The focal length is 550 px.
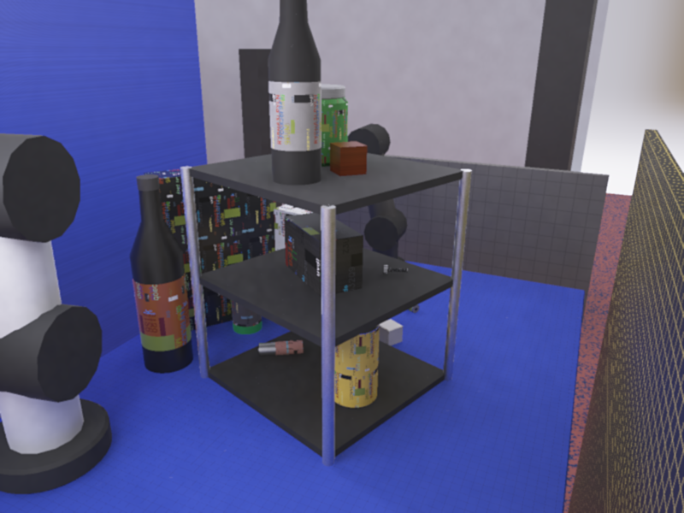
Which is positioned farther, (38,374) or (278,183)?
(278,183)

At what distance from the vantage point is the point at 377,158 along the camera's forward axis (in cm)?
80.3

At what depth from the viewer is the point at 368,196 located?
599 millimetres

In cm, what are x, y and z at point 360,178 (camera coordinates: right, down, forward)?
(2.3, -9.7, 68.1)

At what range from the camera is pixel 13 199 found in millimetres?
516

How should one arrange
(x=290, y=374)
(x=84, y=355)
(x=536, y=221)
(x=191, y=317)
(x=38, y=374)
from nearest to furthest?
(x=38, y=374), (x=84, y=355), (x=290, y=374), (x=191, y=317), (x=536, y=221)

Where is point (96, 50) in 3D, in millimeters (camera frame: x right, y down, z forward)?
(-493, -412, 1100)

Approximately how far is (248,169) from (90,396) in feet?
1.327

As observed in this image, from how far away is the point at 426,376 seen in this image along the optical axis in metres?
0.830

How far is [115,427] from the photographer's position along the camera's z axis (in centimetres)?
72.9

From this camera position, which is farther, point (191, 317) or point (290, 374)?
point (191, 317)

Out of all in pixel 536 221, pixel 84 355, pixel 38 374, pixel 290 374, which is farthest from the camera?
pixel 536 221

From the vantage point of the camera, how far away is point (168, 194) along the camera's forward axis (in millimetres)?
883

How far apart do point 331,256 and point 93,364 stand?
32.5cm

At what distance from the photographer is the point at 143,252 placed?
0.786 m

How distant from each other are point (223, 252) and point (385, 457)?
1.521ft

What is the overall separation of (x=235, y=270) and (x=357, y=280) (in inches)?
7.46

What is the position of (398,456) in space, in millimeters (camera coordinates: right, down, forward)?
(71, 249, 682)

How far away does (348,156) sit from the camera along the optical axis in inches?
26.95

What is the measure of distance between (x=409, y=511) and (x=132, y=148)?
97.8 centimetres

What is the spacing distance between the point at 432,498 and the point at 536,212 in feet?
2.665

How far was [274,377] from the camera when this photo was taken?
2.706 feet
